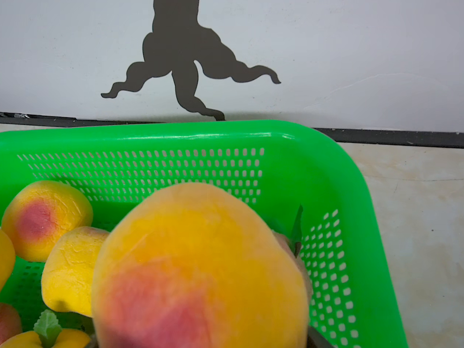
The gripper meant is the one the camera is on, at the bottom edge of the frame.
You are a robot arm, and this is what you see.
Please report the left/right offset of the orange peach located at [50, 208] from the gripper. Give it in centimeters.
left 14.3cm
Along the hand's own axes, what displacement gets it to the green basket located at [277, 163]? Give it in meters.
right 0.061m, up 0.021m and forward 0.144m
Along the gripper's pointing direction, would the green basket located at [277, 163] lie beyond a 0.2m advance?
no
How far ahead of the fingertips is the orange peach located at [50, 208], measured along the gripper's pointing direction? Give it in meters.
~0.136m
